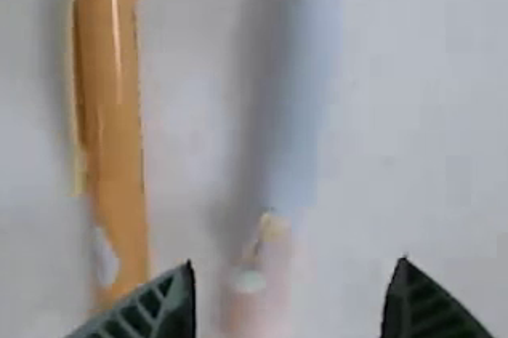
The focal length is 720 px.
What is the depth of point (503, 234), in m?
0.166
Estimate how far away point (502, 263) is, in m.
0.167
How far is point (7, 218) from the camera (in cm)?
15.7
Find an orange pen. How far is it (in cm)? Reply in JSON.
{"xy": [109, 92], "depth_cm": 14.6}
